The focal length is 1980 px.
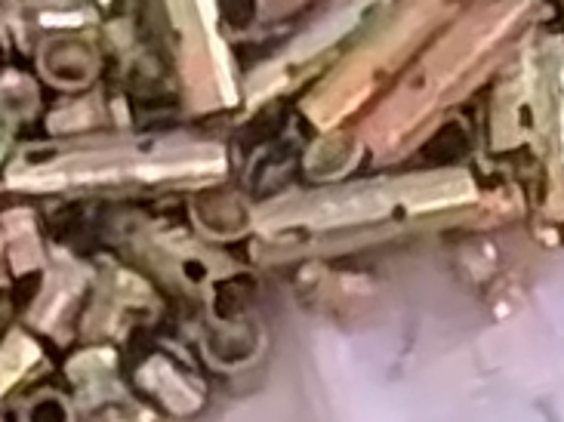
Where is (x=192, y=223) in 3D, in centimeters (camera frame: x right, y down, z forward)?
(-1.6, 0.2, 36.2)

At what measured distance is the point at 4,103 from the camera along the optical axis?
14.61 inches

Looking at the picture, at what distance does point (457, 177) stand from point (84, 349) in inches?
2.82

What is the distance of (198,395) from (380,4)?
0.263ft

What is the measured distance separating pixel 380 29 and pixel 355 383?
0.065 meters

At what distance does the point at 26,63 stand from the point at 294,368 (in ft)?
0.252

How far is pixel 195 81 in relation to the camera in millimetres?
355

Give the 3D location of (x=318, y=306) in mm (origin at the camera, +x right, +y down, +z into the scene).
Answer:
(7, 17, 359)

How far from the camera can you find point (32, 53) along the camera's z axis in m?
0.376

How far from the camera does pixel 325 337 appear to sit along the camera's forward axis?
0.357 m

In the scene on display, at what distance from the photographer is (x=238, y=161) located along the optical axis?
36.7cm

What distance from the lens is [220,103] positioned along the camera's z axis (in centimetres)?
35.5

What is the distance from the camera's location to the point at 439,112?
0.353 metres

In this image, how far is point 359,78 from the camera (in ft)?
1.184

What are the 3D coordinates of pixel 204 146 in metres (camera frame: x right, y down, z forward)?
(-0.014, -0.011, 0.357)

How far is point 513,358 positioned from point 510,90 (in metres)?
0.049

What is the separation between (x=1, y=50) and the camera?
376 mm
